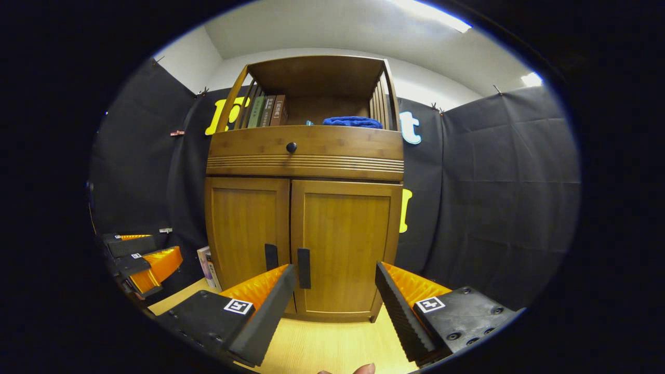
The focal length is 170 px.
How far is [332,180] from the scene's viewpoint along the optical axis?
0.397 meters

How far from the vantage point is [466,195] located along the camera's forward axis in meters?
0.830

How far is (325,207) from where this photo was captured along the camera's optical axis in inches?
15.48

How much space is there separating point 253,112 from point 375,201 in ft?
2.112

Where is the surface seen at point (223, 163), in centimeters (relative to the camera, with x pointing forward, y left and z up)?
(37.9, 30.1, 8.4)

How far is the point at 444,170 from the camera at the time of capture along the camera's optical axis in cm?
104.7

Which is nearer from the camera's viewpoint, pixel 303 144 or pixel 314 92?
pixel 303 144

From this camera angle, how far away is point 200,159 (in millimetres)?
753

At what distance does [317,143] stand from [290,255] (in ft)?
1.102

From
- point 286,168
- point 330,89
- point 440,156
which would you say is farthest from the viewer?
point 440,156

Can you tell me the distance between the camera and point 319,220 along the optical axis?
394 millimetres

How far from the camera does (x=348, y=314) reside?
40.1 cm

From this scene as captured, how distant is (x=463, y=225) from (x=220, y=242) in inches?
49.38

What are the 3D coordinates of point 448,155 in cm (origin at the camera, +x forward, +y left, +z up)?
(102.0, -86.2, 30.4)

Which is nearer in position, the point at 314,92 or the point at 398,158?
the point at 398,158

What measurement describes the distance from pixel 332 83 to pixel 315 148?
0.554 m

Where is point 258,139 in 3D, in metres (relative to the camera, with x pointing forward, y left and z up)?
(0.389, 0.197, 0.153)

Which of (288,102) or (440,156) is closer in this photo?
(288,102)

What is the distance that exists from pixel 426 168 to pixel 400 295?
45.98 inches

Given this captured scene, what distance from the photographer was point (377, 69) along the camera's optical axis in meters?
0.524

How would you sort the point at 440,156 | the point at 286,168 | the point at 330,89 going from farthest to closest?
the point at 440,156 > the point at 330,89 > the point at 286,168

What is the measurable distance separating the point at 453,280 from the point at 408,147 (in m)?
1.103

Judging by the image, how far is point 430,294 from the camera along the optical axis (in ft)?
0.238
